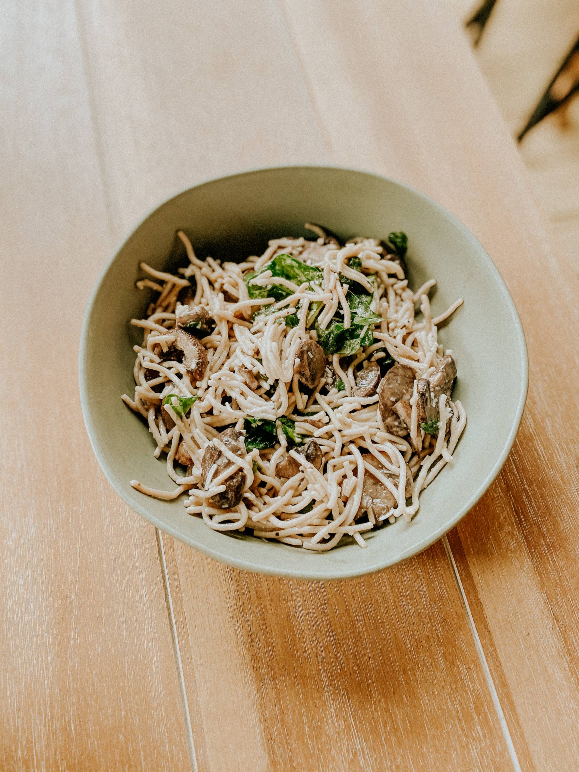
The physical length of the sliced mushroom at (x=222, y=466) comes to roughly 3.2 cm.
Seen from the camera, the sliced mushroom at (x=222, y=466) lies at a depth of 29.2 cm.
